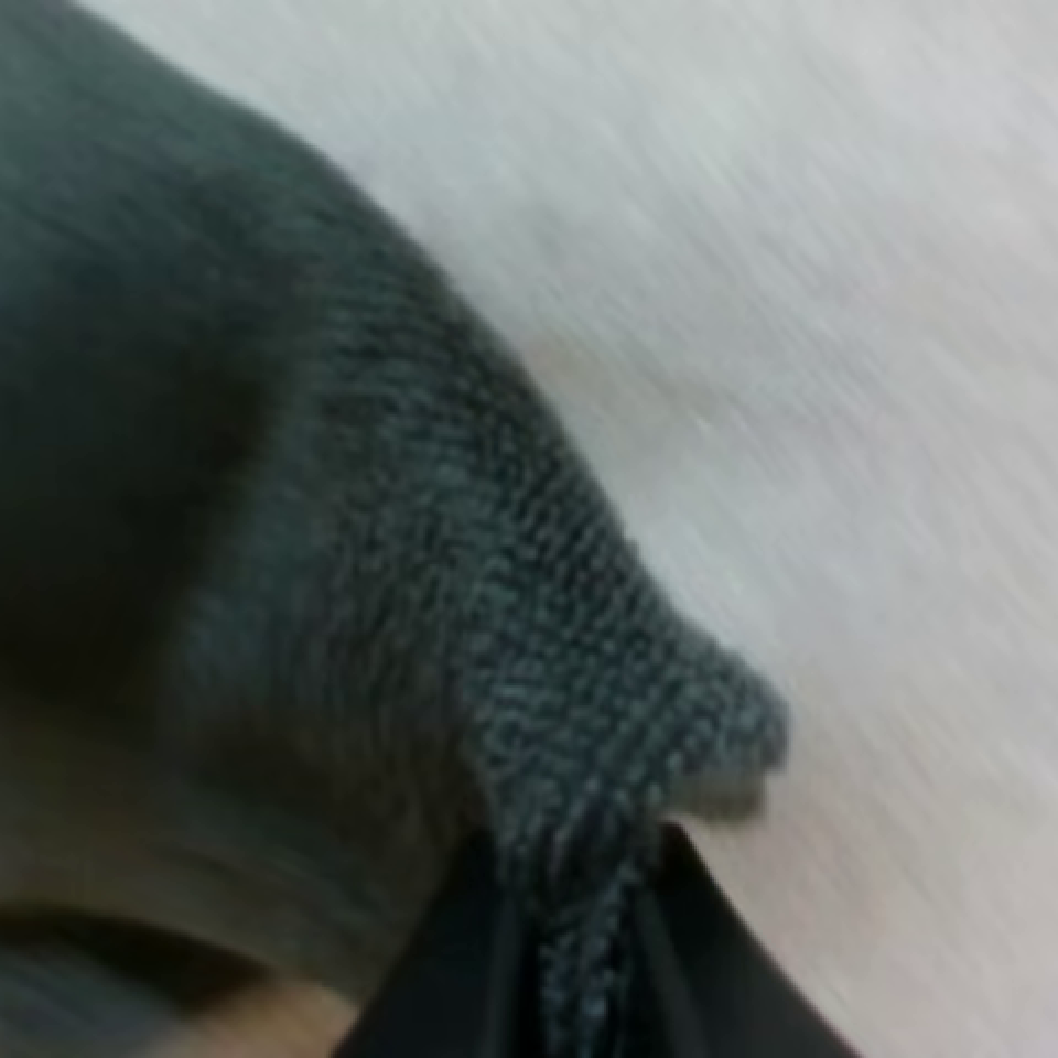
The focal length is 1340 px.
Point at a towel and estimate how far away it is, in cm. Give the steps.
Pixel: (199, 510)
Edge pixels: (146, 922), (321, 159)
Size in the image = sqrt((321 - 146)^2 + (922 - 159)^2) = 783 px
Real size ≈ 14.4 cm
Distance = focal length * real size / size in the image = 1340 * 14.4 / 783 = 24.6 cm
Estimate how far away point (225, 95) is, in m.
0.250
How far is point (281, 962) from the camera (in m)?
0.245
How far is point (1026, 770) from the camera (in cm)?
30.6
